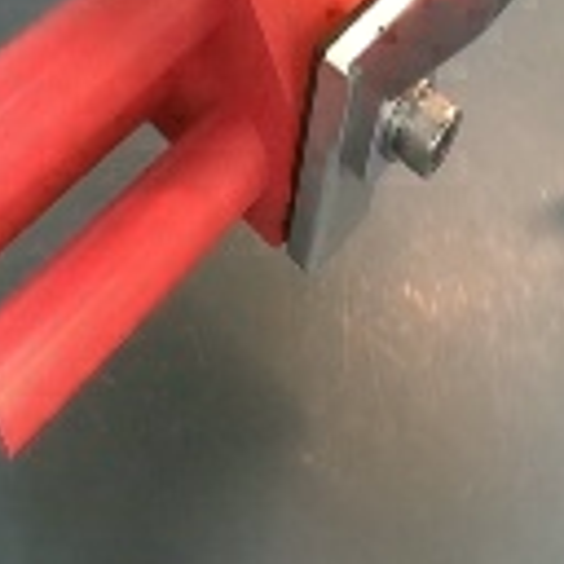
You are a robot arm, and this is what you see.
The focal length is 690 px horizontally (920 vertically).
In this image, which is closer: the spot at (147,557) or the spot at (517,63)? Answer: the spot at (147,557)
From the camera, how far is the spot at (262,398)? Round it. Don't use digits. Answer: eighteen centimetres
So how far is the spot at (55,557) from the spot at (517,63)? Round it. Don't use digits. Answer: nineteen centimetres
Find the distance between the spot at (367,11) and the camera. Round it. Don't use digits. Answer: twelve centimetres
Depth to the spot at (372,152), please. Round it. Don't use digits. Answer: twelve centimetres
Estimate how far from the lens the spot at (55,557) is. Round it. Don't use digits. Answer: sixteen centimetres
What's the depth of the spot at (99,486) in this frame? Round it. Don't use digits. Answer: sixteen centimetres
